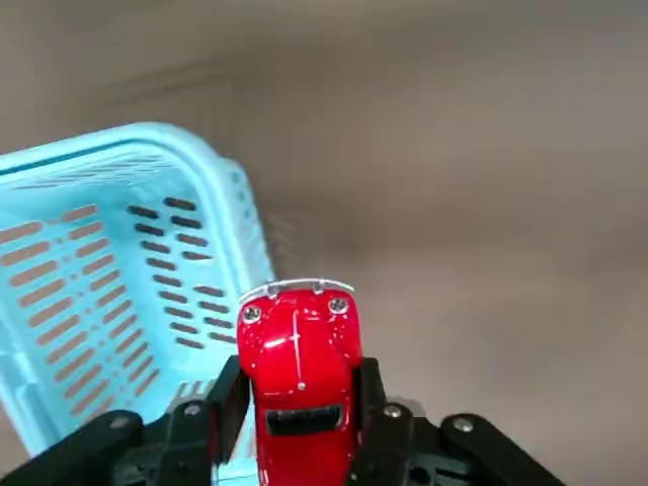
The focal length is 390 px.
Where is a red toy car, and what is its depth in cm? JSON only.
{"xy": [300, 353], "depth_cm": 12.8}
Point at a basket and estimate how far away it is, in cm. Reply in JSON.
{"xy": [134, 245], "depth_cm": 46.4}
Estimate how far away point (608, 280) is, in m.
0.444
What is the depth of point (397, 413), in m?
0.105
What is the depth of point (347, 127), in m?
0.413
